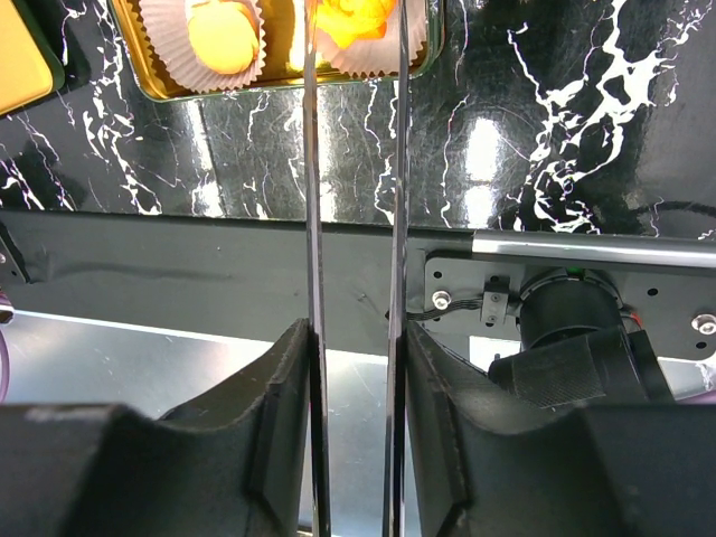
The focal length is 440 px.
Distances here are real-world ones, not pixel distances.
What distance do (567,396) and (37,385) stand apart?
2.129ft

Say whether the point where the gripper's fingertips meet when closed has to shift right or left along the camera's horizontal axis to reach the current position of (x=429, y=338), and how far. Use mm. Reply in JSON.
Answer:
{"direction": "right", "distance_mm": 21}

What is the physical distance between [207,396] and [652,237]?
0.29 metres

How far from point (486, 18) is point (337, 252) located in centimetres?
18.3

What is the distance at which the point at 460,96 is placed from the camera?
0.858ft

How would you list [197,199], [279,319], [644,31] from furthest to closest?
[279,319] > [197,199] > [644,31]

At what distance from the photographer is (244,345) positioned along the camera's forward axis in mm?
424

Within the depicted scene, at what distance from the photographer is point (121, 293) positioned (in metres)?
0.43

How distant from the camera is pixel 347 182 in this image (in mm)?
310

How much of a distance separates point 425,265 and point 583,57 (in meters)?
0.16

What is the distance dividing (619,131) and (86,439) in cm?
29.0

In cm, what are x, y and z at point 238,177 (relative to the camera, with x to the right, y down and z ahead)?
(-9.3, -7.2, 33.0)

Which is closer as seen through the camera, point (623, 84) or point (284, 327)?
point (623, 84)

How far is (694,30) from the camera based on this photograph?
0.22 m

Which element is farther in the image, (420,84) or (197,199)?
(197,199)

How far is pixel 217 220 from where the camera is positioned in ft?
1.17

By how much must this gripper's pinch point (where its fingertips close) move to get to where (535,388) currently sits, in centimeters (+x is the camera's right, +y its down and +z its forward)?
(8.3, 3.5, 5.6)

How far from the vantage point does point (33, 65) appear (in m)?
0.32

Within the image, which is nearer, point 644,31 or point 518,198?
point 644,31

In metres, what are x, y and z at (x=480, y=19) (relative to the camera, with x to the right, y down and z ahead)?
(0.065, -0.139, 0.238)

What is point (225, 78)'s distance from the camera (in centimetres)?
26.7

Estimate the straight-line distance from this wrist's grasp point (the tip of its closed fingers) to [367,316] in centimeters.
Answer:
21.8

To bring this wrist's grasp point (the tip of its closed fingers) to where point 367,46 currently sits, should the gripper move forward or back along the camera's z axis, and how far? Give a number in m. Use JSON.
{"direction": "forward", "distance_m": 0.081}

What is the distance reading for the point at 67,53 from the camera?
1.018 ft

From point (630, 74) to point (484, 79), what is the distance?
0.250 feet

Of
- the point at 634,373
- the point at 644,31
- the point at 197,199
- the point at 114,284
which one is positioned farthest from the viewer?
the point at 114,284

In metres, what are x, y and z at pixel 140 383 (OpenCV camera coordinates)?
(-0.258, 0.128, 0.506)
